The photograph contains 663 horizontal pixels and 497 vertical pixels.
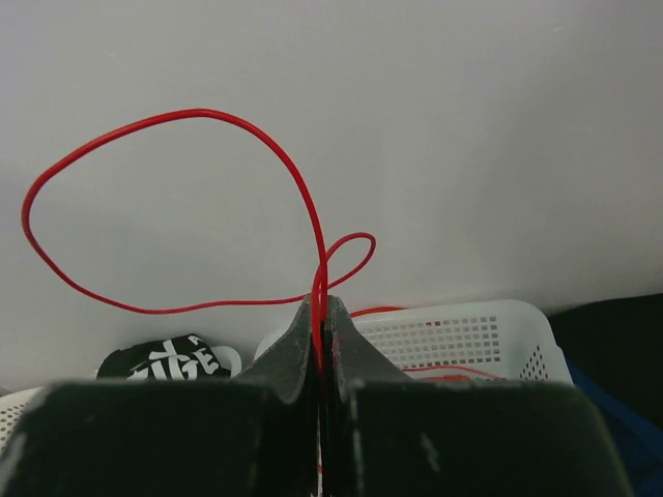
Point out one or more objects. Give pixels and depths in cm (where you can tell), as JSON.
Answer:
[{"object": "pale wall", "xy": [466, 124], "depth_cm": 32.4}, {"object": "white basket", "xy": [487, 326], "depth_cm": 47.5}, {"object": "single red cable", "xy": [198, 113]}, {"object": "black garment", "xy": [167, 362], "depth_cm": 46.9}]

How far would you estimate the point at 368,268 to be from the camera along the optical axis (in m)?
0.452

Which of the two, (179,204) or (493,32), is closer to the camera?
(493,32)

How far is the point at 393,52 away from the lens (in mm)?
283

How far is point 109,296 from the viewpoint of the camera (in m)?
0.484

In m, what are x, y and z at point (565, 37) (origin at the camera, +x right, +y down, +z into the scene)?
(0.163, -0.146, 0.276)

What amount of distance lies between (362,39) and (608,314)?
43.8 centimetres

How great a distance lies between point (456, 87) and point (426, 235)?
0.514 ft

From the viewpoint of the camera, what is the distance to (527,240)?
423 millimetres

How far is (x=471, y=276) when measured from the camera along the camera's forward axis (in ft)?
1.526

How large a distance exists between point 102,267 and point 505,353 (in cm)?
48.1

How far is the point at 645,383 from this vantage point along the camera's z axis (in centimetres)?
41.2

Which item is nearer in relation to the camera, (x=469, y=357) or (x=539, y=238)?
(x=539, y=238)

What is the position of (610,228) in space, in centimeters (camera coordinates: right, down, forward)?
(28.8, -2.2, 41.1)

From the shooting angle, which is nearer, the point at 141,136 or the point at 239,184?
the point at 141,136

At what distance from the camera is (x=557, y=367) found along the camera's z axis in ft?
1.291

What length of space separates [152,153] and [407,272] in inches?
11.28

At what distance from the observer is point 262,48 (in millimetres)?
280
